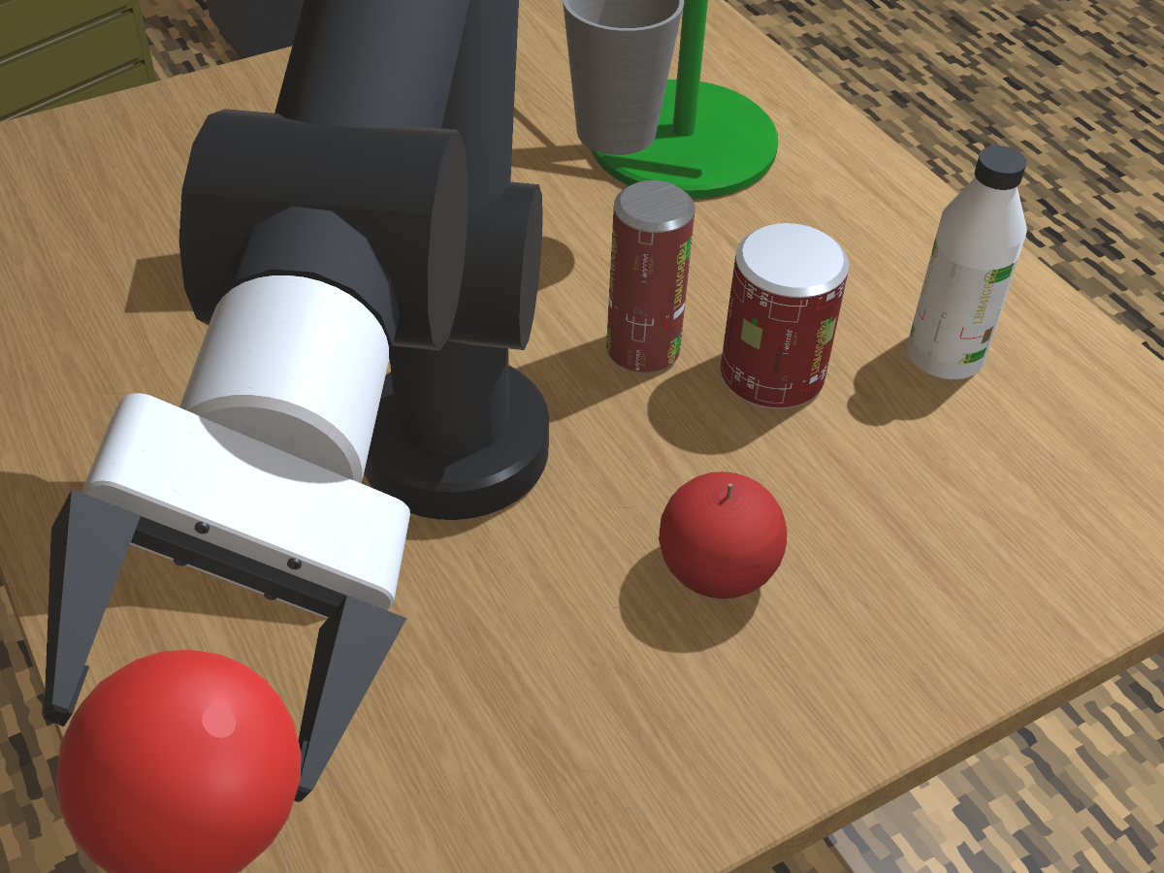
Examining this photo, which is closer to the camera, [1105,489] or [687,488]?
[687,488]

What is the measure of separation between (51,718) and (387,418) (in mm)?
493

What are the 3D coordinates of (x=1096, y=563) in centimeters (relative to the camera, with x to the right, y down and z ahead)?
(32.5, 8.0, 88.3)

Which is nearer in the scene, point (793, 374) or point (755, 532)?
point (755, 532)

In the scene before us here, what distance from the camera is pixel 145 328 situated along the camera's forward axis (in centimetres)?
101.0

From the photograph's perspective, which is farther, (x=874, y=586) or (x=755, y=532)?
(x=874, y=586)

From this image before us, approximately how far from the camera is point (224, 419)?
0.500 meters

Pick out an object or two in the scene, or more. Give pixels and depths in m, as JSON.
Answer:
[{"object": "bottle", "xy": [970, 269], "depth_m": 0.923}, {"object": "can", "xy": [783, 314], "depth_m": 0.903}]

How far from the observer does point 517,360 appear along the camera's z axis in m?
0.997

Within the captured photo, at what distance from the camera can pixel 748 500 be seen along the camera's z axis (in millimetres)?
820

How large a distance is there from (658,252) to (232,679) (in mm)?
545

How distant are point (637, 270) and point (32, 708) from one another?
3.045 feet

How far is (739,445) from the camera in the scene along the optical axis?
37.21 inches

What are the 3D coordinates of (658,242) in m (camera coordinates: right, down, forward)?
(0.049, -0.125, 0.900)

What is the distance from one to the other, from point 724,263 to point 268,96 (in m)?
0.439

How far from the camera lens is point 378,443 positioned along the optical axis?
89.0 centimetres

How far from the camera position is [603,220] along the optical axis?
43.67 inches

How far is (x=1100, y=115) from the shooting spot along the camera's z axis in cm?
230.6
